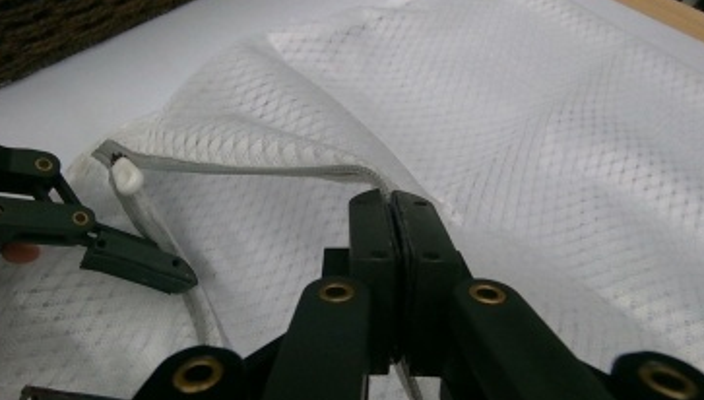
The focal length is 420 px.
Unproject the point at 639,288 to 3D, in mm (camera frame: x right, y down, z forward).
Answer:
(128, 39, 185)

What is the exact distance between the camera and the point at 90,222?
151 millimetres

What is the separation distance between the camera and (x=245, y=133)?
0.543 feet

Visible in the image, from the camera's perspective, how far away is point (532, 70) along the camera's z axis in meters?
0.26

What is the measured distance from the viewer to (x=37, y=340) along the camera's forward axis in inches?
6.61

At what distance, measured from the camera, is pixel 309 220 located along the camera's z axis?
0.20m

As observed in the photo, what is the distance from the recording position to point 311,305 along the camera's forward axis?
0.228 ft

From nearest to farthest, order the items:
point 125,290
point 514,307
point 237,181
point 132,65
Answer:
point 514,307 → point 125,290 → point 237,181 → point 132,65

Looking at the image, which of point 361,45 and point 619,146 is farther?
point 361,45

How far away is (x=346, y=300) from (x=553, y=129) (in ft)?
0.67

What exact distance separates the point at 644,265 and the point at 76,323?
250 millimetres

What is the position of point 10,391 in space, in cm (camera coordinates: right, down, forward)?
(-13.2, 7.4, 15.9)

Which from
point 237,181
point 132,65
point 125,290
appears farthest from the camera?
point 132,65

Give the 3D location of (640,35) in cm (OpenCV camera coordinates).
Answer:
(19.2, -10.9, 28.1)

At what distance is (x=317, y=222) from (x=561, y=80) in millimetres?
173

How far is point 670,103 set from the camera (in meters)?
0.24

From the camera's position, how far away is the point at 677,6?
12.12 inches

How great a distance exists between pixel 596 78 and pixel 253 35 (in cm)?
21.2

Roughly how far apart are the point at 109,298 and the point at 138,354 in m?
0.03

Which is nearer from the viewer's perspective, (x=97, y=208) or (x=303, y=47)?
(x=97, y=208)

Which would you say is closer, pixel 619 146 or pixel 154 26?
pixel 619 146

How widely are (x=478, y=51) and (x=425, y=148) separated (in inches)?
3.39

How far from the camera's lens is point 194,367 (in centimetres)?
5.8
